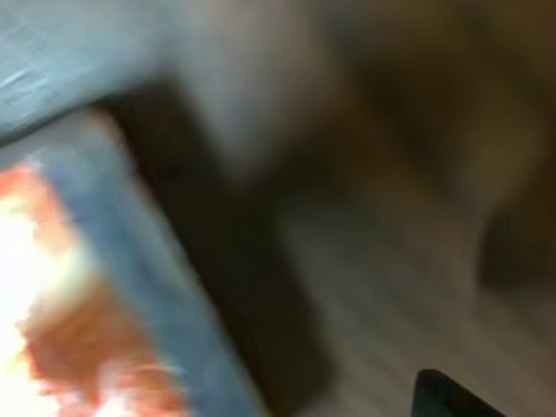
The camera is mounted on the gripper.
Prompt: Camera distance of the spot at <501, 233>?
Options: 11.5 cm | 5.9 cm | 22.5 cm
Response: 11.5 cm

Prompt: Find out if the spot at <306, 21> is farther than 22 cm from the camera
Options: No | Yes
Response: No

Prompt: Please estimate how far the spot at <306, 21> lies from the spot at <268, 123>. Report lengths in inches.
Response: 0.7 in

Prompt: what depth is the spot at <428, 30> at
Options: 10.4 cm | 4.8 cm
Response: 10.4 cm

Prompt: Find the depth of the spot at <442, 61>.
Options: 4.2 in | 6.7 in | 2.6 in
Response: 4.2 in

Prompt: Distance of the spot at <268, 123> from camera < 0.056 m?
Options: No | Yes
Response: No

